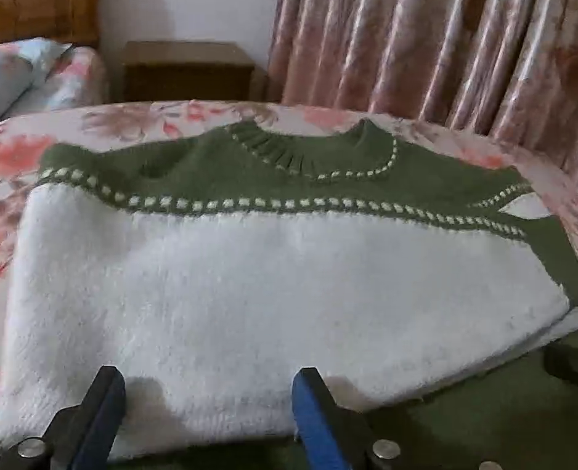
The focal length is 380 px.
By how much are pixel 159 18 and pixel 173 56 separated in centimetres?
30.3

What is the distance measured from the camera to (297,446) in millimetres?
118

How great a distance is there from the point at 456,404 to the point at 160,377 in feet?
0.418

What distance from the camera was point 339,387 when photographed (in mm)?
130

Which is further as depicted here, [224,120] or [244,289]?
[224,120]

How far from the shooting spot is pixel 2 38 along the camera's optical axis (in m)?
1.012

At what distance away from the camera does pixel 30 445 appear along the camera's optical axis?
0.056 metres

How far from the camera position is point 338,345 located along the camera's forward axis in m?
0.142

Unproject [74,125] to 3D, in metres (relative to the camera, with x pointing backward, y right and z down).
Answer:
(-0.279, -0.178, -0.099)

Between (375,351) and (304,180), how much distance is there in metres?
0.138

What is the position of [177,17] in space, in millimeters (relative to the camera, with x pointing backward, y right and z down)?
(-1349, -408, -921)

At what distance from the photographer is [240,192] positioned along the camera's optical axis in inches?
8.56

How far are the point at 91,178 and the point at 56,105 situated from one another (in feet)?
2.613

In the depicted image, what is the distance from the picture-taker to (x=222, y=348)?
0.128 m

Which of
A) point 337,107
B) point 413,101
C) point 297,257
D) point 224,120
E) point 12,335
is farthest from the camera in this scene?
point 337,107

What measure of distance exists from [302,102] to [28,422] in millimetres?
1250

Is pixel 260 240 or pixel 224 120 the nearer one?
pixel 260 240

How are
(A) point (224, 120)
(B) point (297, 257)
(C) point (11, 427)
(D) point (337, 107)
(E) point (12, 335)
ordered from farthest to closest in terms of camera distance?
(D) point (337, 107) → (A) point (224, 120) → (B) point (297, 257) → (E) point (12, 335) → (C) point (11, 427)

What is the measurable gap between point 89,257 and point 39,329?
0.137 feet

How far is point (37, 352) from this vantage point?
10.1 centimetres

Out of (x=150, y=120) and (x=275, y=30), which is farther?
(x=275, y=30)

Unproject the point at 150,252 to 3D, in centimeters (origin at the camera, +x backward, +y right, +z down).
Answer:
(-15.8, -6.0, 0.7)

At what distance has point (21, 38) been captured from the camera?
1054mm
